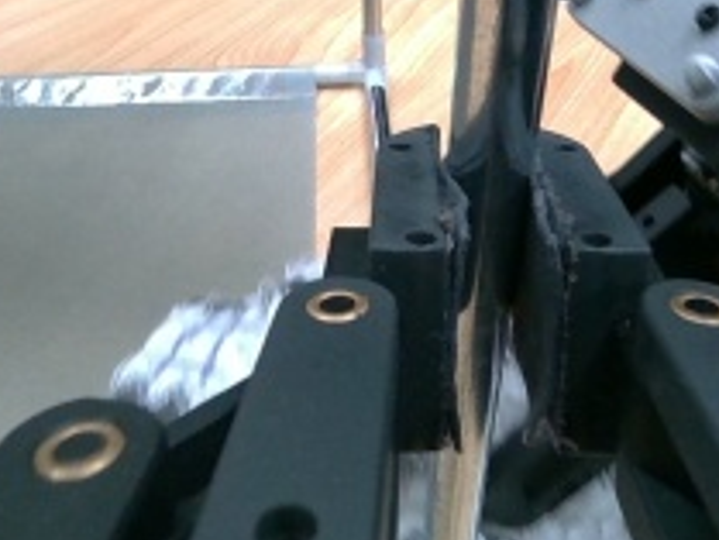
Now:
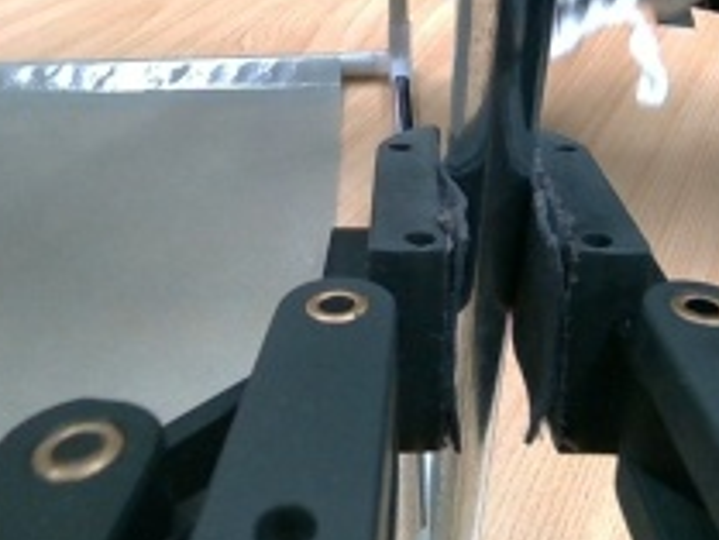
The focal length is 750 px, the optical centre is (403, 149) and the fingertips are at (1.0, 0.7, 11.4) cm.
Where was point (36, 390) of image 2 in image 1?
[11, 412]
